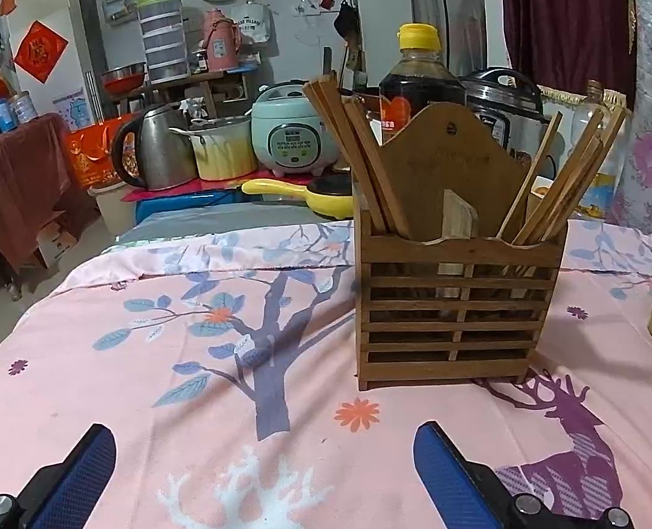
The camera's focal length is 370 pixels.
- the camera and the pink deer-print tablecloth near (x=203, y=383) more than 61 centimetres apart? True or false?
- false
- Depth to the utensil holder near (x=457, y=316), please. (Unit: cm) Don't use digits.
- twenty-four centimetres
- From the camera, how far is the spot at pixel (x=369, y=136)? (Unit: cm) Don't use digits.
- seventeen centimetres
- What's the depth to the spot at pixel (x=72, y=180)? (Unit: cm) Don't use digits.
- one hundred sixty-five centimetres
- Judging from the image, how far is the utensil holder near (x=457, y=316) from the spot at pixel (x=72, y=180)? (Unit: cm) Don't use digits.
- two hundred seven centimetres
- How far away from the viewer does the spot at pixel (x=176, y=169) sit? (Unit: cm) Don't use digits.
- eighty-eight centimetres
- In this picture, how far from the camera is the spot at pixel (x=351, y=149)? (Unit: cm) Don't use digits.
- eighteen centimetres
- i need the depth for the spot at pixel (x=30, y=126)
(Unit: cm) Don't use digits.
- one hundred twenty-nine centimetres
